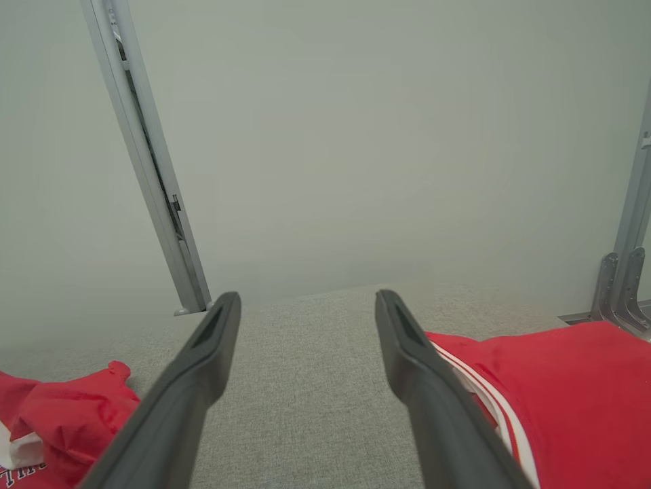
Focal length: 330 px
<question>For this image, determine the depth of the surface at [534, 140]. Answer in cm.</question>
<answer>Somewhere near 71.9 cm.</answer>
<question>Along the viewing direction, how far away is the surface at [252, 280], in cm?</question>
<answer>Somewhere near 78.0 cm.</answer>
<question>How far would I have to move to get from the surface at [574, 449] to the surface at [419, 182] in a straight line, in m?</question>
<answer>approx 0.589 m</answer>
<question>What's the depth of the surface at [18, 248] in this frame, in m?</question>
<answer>I'd estimate 0.681 m.</answer>
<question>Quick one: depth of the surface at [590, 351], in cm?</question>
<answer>About 28.8 cm.</answer>
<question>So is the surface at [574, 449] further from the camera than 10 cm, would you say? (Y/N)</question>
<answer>Y.</answer>
